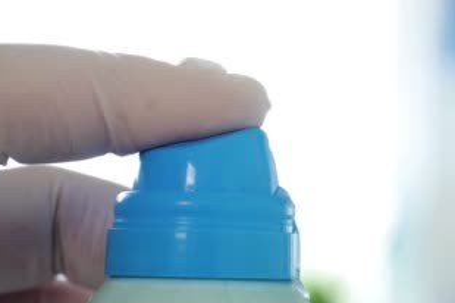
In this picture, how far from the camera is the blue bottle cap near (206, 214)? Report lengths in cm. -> 29.3 cm.
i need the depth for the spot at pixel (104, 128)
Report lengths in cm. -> 30.1 cm.
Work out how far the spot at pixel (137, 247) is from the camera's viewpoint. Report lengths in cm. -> 29.4 cm.
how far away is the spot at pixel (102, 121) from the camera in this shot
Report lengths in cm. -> 30.1 cm.
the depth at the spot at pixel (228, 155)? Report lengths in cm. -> 29.7 cm.
